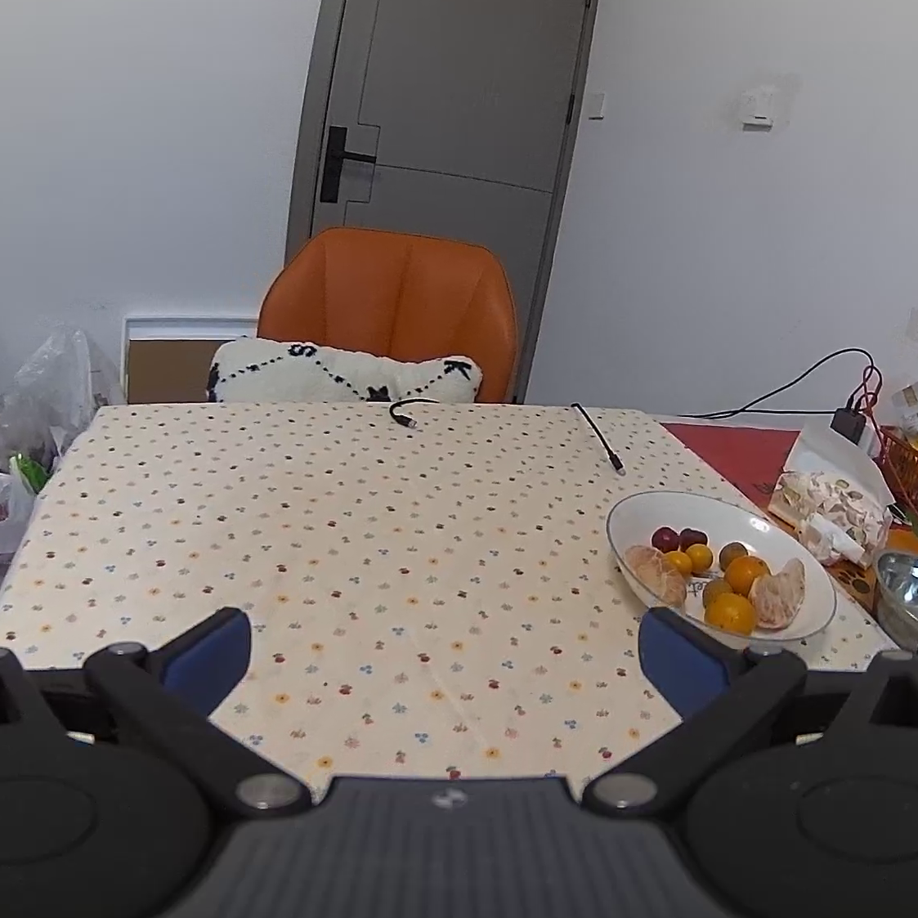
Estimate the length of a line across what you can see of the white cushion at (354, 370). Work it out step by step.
Physical span: about 47.7 cm
Endpoints: (210, 369), (481, 371)
Span in the image = sqrt((481 - 210)^2 + (371 - 369)^2) = 271 px
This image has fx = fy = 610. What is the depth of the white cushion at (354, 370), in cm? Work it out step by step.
Distance = focal length * physical span / span in the image = 610 * 47.7 / 271 = 107.4 cm
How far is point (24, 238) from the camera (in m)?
1.41
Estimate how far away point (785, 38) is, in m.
0.95
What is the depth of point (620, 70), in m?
1.54
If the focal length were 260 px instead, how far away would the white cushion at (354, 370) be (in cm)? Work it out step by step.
Distance = focal length * physical span / span in the image = 260 * 47.7 / 271 = 45.8 cm
